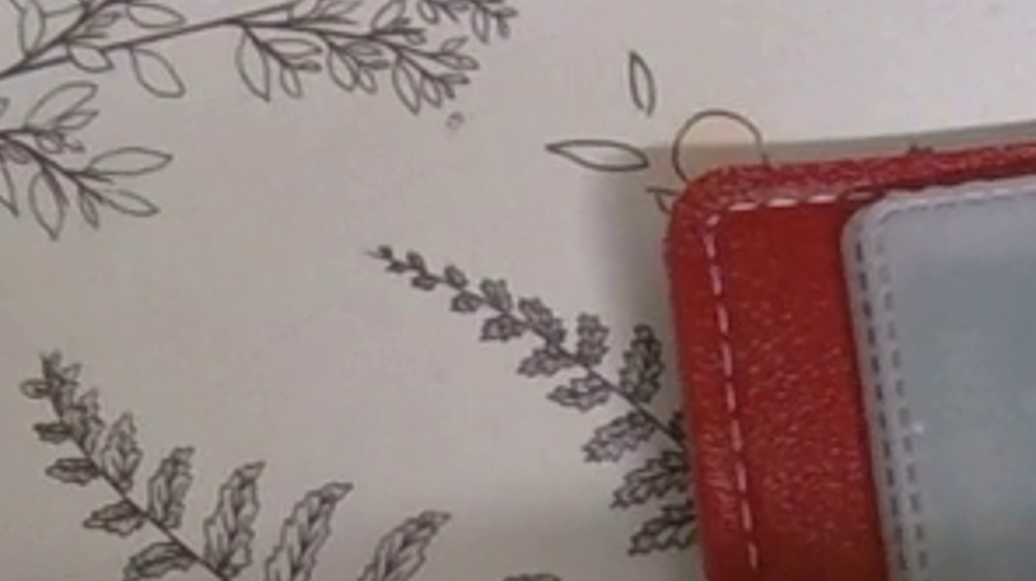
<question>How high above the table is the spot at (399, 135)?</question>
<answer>0 cm</answer>
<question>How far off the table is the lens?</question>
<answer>11 cm</answer>
